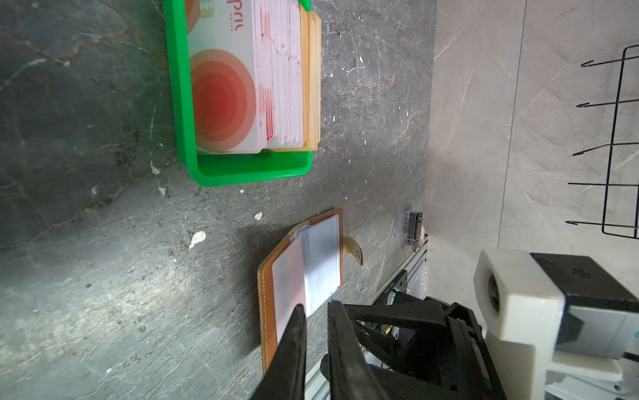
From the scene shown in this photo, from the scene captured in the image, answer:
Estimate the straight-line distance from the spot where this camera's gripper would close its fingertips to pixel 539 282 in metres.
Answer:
0.097

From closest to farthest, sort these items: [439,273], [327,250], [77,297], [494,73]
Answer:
[77,297], [327,250], [494,73], [439,273]

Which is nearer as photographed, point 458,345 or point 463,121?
point 458,345

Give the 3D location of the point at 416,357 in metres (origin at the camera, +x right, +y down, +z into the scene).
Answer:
(0.074, 0.119, 0.169)

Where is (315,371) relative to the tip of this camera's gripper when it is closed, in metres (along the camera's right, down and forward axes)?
(-0.004, 0.169, 0.194)

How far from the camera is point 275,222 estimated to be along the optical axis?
21.3 cm

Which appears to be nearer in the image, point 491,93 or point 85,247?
point 85,247

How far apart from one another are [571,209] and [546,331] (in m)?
0.627

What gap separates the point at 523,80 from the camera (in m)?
0.529

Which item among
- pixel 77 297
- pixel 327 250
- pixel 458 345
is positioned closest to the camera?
pixel 77 297

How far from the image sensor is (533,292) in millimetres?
93

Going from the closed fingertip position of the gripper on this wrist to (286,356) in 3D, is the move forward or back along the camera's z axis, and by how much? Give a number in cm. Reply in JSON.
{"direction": "back", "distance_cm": 2.6}

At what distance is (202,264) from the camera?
6.43 inches

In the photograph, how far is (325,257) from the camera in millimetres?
267

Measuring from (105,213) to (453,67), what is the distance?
760 mm

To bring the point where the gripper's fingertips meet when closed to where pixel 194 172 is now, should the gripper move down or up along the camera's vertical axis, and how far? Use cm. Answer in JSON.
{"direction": "up", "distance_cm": 5.9}

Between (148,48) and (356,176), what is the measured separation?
258 mm

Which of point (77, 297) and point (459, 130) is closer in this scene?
point (77, 297)

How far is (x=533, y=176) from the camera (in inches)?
21.14

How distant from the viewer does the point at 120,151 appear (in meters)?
0.123

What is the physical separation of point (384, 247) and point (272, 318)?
0.307 m

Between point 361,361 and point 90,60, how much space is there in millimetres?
172

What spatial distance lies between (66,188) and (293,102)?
0.417ft

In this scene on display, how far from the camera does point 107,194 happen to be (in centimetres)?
12.0

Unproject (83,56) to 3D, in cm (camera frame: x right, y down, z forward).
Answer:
(-11.5, -6.0, 10.9)

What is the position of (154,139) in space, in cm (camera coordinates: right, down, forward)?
(-9.9, -2.8, 13.4)

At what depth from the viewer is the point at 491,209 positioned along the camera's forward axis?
59.6cm
